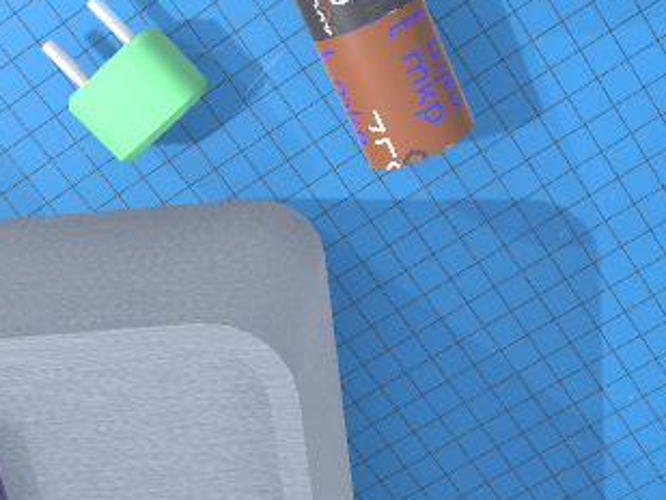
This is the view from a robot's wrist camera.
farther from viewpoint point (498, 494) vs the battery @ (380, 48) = point (498, 494)
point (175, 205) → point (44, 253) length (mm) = 46
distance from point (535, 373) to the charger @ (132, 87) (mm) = 160
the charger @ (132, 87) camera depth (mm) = 280
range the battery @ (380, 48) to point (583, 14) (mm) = 68
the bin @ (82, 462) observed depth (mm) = 352
